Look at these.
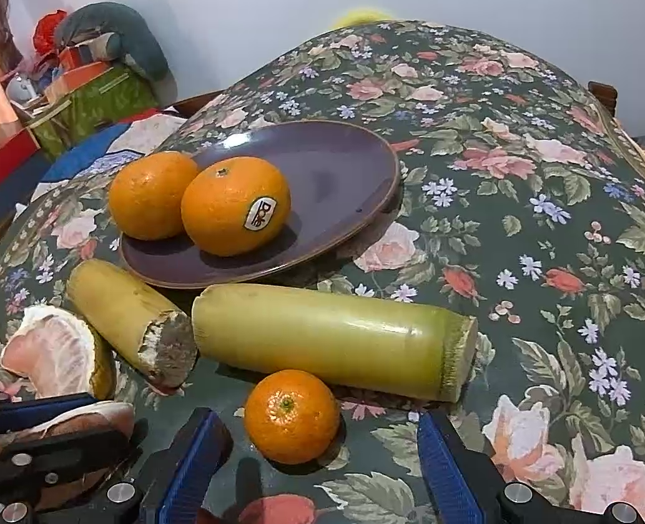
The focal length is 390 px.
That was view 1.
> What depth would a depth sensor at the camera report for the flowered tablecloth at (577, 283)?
The camera is 6.9 inches from the flowered tablecloth at (577, 283).
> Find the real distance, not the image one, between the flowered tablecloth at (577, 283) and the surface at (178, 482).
roughly 8.0 inches
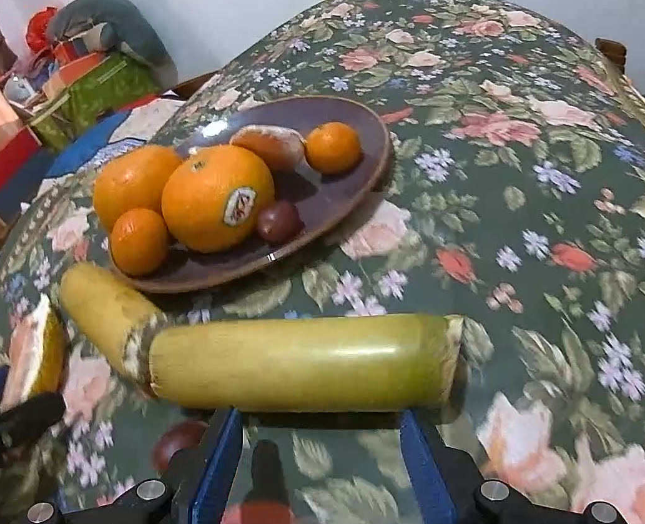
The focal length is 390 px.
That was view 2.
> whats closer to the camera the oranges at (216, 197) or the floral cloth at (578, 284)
The floral cloth.
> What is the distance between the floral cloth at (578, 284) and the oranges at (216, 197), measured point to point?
It comes to 6.8 inches.
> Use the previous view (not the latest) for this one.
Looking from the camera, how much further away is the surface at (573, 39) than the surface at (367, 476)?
It's 34.8 inches deeper.
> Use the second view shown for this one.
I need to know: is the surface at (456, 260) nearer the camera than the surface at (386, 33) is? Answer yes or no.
yes
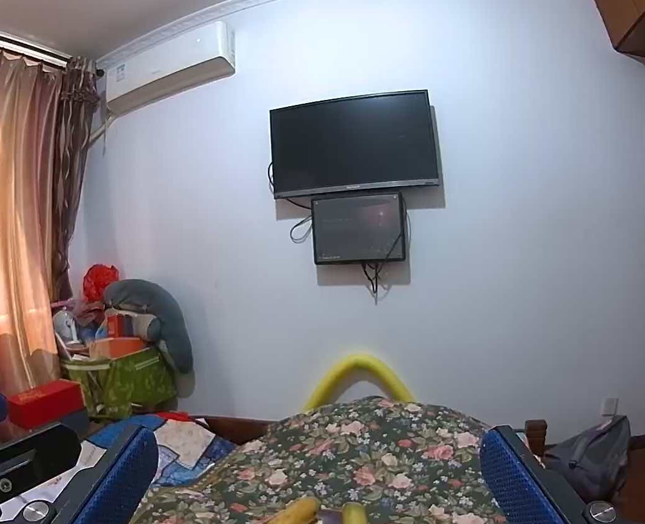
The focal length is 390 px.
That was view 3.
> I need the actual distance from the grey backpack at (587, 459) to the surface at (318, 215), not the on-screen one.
I'd say 59.4 inches.
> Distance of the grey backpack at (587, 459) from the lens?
I'd estimate 42.8 inches.
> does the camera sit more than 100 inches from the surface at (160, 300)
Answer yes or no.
no
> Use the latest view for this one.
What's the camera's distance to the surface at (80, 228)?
I'd say 83.3 inches.
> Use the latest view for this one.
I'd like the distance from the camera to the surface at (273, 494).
I'd say 24.4 inches.
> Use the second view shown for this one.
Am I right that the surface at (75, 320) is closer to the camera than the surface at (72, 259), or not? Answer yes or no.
yes
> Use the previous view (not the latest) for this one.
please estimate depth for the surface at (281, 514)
Depth: 4.3 inches.
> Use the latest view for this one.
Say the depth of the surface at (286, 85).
About 70.0 inches.
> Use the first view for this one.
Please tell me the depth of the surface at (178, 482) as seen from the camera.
The depth is 2.9 inches.
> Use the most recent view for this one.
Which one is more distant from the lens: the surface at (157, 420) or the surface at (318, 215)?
The surface at (318, 215) is further away.
